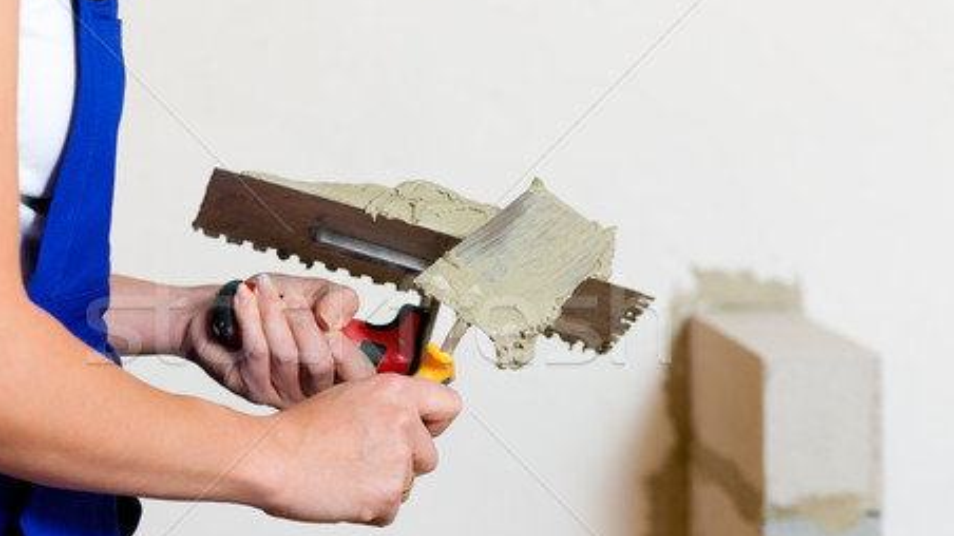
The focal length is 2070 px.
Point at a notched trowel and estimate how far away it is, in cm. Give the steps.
Pixel: (435, 262)
Opposite edges: (199, 212), (646, 304)
Size in the image = √((646 − 199)² + (304 − 212)²) = 456 px
Physical size ≈ 28.5 cm
Depth = focal length × physical size ÷ size in the image = 2070 × 28.5 ÷ 456 = 129.4 cm
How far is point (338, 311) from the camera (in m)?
1.298
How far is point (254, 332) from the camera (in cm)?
127.9
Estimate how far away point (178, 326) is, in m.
1.334
